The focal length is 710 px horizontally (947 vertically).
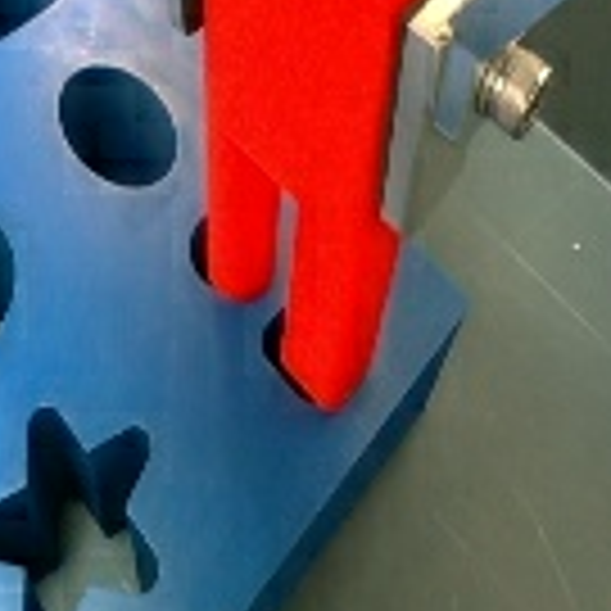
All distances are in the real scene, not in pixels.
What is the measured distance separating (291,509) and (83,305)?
0.07m

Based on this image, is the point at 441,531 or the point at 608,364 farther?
the point at 608,364

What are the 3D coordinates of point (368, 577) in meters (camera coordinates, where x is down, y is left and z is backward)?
(0.063, -0.019, -0.226)

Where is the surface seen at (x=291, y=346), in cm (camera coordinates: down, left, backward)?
(0.7, 0.4, -17.8)

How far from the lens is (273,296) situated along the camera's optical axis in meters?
0.20

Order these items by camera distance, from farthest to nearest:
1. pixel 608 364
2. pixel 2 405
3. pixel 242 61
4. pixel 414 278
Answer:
pixel 608 364 → pixel 414 278 → pixel 2 405 → pixel 242 61

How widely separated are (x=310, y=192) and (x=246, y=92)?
2.0 centimetres

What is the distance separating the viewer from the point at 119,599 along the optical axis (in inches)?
6.55

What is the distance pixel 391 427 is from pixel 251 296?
0.05 metres

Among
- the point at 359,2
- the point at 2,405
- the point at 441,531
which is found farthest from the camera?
the point at 441,531

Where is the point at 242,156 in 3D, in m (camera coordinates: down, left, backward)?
(-0.026, 0.015, -0.161)

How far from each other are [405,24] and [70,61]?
15.8 centimetres

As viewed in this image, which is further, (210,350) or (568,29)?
(568,29)

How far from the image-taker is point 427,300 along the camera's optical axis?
0.21 meters

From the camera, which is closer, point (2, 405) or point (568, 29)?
point (2, 405)

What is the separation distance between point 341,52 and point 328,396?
8.0 cm

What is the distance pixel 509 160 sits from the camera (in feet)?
1.00

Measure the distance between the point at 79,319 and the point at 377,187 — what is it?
100 mm

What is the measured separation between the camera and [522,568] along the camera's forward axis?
0.23 meters

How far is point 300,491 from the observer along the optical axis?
183mm

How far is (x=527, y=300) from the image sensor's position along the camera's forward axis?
0.28 metres

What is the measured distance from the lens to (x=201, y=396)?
18.9 centimetres

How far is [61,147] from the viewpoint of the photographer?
0.22 m
